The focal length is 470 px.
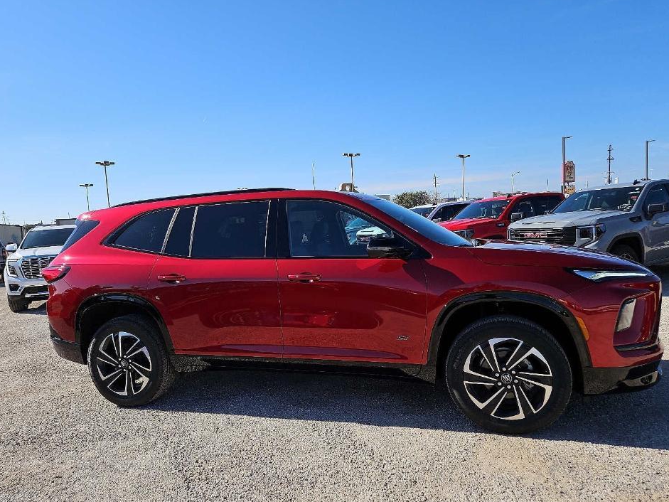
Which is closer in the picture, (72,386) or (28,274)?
(72,386)

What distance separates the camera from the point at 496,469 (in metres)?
2.69

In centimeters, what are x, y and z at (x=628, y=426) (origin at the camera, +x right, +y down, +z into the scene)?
(199, 119, 308)

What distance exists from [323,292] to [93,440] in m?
1.93

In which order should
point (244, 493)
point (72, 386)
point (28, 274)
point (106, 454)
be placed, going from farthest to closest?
point (28, 274) → point (72, 386) → point (106, 454) → point (244, 493)

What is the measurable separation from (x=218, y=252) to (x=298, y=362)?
1.07m

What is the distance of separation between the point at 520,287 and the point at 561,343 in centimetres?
52

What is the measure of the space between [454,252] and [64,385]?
390 cm

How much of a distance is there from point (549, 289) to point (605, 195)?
688 cm

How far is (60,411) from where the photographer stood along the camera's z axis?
3888mm

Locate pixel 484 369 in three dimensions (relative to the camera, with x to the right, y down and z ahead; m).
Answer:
(0.99, 0.78, 3.05)

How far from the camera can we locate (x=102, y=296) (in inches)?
153

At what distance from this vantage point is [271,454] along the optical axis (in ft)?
9.86

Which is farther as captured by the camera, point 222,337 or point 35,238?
point 35,238

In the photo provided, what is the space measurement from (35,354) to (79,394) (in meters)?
2.04

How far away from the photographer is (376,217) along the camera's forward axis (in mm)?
3467

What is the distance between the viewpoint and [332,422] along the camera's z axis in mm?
3417

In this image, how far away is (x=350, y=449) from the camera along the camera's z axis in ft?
9.89

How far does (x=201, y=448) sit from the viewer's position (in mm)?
3133

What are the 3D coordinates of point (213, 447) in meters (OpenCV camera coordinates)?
(-0.81, 1.32, 3.13)

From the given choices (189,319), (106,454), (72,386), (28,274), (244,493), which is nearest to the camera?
(244,493)

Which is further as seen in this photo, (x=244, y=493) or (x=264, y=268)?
(x=264, y=268)

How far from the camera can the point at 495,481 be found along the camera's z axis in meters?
2.57
